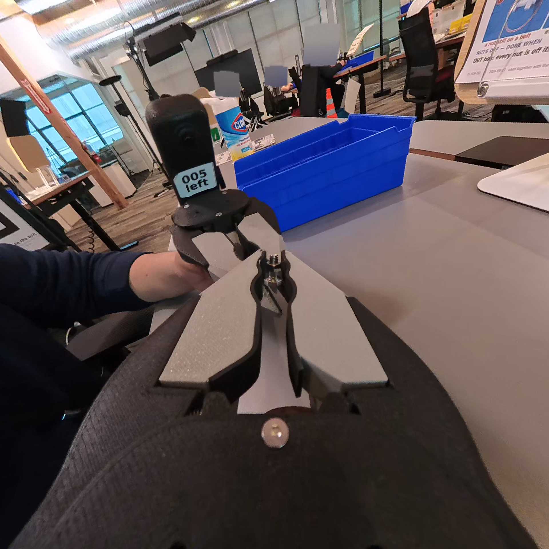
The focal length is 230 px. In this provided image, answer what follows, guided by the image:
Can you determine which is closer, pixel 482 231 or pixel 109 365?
pixel 482 231

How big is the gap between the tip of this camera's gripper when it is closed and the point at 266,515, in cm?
12.6

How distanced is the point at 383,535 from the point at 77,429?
0.366 metres

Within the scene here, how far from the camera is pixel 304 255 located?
13.69 inches

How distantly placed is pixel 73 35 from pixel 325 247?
21.793ft

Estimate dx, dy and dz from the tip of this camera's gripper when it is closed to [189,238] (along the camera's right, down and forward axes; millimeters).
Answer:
(-72, -16, 42)

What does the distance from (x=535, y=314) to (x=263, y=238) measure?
0.231 metres

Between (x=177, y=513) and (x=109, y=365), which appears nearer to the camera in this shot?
(x=177, y=513)

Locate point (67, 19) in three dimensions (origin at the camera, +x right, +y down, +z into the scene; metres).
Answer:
(-3.451, -4.257, 3.843)

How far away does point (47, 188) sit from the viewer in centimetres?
188.0

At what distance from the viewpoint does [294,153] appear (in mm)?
524

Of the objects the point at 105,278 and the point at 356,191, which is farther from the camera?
the point at 356,191

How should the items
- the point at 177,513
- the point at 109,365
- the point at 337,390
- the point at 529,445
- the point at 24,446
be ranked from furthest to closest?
the point at 109,365 > the point at 24,446 > the point at 529,445 > the point at 337,390 > the point at 177,513

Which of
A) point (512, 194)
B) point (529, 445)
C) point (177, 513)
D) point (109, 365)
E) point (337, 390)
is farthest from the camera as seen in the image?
point (109, 365)

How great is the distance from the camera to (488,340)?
0.607ft

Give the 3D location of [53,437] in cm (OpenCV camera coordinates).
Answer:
(-24.1, 17.7, 25.1)

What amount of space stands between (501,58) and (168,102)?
35.0 centimetres

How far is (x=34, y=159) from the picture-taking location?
178.2cm

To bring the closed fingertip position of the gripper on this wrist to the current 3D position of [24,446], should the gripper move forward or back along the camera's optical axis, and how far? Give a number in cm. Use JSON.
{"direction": "forward", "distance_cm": 7.8}

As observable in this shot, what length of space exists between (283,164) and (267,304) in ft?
1.554

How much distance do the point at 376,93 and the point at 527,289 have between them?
21.102 ft

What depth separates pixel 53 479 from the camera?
0.229m

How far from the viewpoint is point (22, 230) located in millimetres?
657

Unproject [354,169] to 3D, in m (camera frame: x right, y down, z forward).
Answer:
(0.129, -0.169, 0.369)

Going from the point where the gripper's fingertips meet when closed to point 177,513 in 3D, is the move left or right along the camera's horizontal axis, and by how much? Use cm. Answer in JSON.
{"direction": "left", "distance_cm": 1.6}

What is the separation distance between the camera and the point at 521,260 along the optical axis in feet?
0.749

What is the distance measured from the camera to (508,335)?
0.601ft
